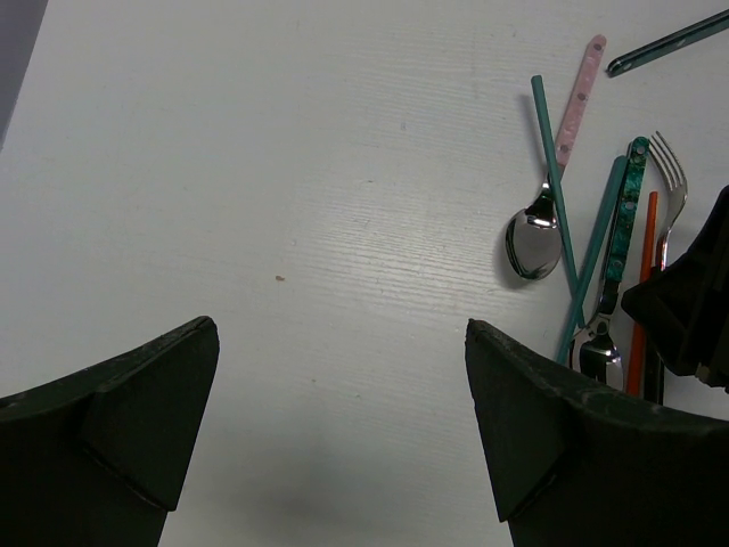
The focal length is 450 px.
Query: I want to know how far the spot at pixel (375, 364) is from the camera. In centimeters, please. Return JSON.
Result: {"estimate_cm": 32.5}
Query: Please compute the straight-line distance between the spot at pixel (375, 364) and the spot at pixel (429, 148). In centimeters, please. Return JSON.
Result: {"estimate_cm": 17.0}
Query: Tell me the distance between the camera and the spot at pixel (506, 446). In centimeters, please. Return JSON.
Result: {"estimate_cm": 10.8}
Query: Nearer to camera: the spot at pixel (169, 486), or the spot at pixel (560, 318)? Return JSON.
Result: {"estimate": "spot at pixel (169, 486)"}
